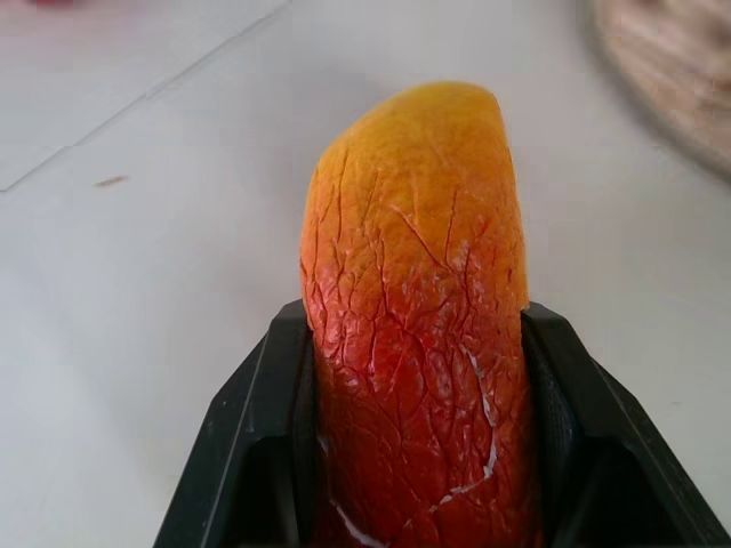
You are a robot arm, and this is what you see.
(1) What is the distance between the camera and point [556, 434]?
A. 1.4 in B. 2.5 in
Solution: B. 2.5 in
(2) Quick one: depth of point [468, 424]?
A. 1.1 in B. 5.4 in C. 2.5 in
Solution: C. 2.5 in
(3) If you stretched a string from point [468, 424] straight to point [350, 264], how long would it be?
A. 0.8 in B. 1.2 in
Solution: B. 1.2 in
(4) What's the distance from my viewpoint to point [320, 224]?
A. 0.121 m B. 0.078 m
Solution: B. 0.078 m
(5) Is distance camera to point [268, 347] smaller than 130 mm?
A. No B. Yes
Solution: B. Yes
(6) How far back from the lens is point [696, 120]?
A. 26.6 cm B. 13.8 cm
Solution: B. 13.8 cm
